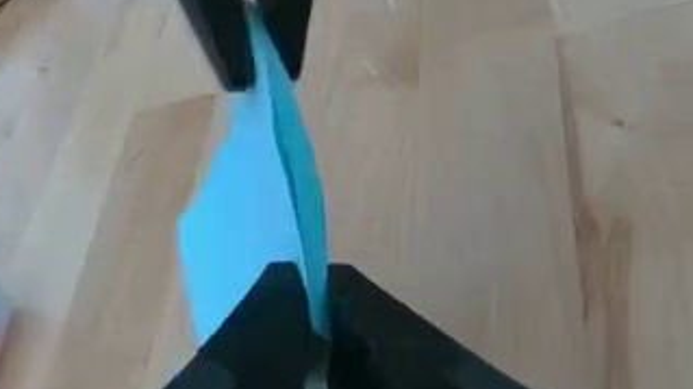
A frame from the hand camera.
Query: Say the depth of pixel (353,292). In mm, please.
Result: 96 millimetres
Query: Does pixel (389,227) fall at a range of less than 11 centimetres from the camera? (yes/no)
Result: No
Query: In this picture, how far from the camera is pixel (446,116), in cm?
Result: 24.3 centimetres
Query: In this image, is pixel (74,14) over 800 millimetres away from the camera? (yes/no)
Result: No
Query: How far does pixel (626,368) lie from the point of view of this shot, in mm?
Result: 175 millimetres
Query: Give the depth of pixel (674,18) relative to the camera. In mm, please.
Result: 227 millimetres
